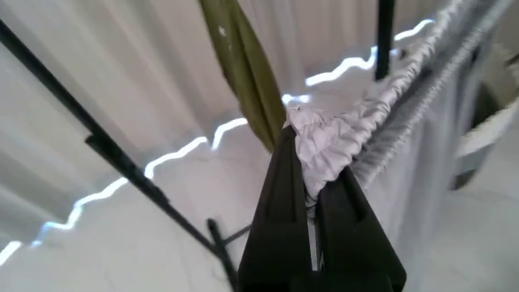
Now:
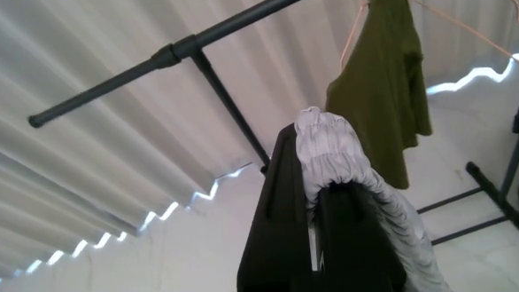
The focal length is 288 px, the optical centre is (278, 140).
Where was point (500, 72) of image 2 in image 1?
[366, 60]
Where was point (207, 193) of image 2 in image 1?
[64, 221]
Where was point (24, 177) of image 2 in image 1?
out of view
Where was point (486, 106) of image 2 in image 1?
[359, 91]
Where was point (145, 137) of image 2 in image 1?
out of view
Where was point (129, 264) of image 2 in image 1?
out of view
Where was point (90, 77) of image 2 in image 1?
out of view
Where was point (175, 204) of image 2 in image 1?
[16, 243]
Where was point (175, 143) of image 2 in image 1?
[6, 157]
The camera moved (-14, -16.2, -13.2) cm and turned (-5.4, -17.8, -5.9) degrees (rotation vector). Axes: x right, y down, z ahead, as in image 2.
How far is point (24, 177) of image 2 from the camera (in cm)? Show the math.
Match in image 1: out of view, so can't triangulate
Depth ~ 137.8 cm
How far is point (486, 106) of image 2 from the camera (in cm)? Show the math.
Match in image 1: (359, 91)
Lens distortion: small
Without the rotation = (359, 91) rotated by (5.4, 17.8, 5.9) degrees = (479, 68)
Disparity in y = 68 - 106 = -38 px
Pixels from centre = 68 - 140 = -72 px
Depth = (focal length * move down - pixels from centre * move ahead) / disparity = (288 * (-16.2) - (-72) * (-13.2)) / (-38) = (-4665.6 - 950.4) / (-38) = -5616 / (-38) = 147.8 cm
